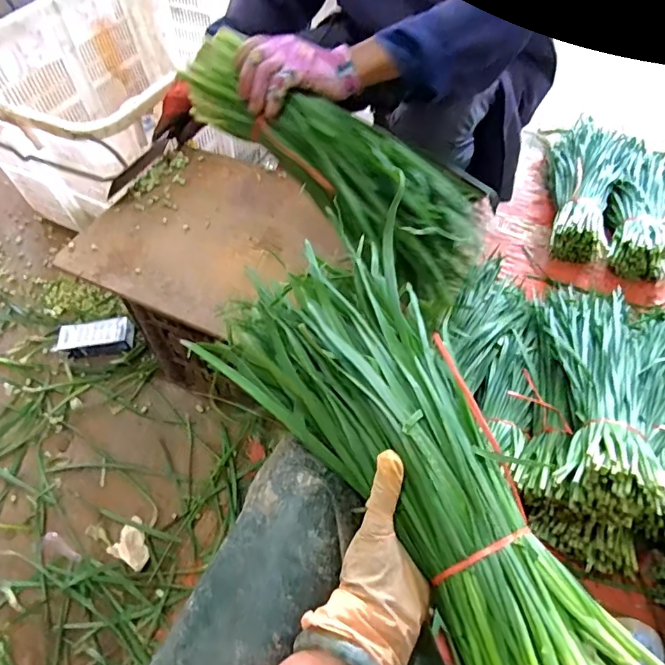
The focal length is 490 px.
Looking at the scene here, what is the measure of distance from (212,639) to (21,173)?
1.084 m

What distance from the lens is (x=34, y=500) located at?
81.4 cm

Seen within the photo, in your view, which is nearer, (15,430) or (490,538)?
(490,538)

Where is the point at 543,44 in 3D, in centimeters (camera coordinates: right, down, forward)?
(38.2, -52.0, 88.8)

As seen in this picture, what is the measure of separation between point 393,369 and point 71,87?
1.276 meters

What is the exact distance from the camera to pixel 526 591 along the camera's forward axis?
0.318m

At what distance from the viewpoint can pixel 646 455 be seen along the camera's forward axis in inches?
24.70

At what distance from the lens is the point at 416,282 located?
58.7 cm

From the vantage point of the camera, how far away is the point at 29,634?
70.4 cm

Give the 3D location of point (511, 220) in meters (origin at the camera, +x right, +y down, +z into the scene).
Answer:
(0.430, -0.268, 1.179)

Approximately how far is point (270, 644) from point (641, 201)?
1.186 m

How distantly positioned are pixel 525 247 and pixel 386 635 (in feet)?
3.232

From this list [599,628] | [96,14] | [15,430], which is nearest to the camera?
[599,628]

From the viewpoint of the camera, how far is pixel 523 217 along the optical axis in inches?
46.78

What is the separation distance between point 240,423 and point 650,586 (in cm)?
68.7

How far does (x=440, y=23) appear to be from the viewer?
61.7 cm

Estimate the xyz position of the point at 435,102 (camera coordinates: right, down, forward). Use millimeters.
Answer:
(140, -314, 671)

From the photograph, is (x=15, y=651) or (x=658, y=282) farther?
(x=658, y=282)

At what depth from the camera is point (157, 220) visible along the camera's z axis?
786mm

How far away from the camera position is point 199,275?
717 millimetres

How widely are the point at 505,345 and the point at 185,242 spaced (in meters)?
0.601

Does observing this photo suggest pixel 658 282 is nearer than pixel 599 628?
No

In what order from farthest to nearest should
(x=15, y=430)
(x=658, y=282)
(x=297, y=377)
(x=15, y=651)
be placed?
1. (x=658, y=282)
2. (x=15, y=430)
3. (x=15, y=651)
4. (x=297, y=377)
